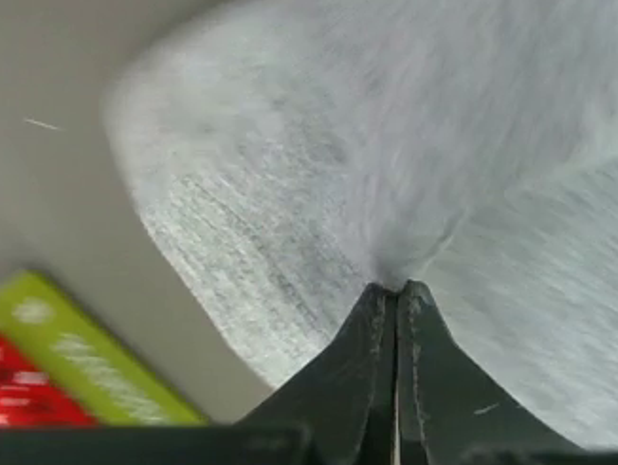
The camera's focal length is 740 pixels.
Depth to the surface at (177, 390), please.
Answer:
25.1 cm
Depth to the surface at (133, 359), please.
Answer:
25.0 cm
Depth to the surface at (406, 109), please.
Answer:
14.8 cm
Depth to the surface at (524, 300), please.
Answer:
16.0 cm
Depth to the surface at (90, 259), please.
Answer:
23.3 cm
